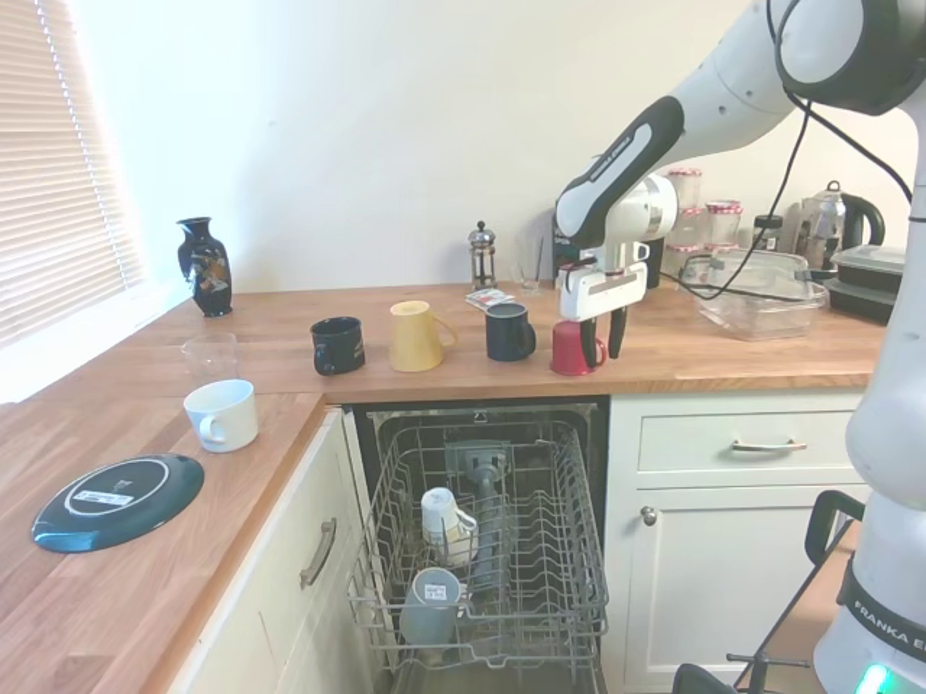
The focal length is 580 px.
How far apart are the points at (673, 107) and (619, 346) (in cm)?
46.9
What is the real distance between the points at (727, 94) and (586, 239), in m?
0.251
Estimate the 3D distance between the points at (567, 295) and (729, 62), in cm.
40.5
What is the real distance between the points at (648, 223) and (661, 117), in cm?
18.8
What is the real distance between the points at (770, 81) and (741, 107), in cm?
3.8
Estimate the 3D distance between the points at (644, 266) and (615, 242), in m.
0.198
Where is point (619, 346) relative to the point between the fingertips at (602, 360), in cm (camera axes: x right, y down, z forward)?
3.2, -2.6, 0.5
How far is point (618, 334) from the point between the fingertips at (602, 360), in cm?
5.4
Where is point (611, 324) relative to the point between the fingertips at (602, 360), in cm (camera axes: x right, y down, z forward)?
1.6, -6.4, 0.2
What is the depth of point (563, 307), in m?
0.928
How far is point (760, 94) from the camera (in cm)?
58.2
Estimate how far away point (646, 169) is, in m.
0.694
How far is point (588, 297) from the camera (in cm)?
92.2
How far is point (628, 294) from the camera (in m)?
0.996
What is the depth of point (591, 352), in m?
0.985
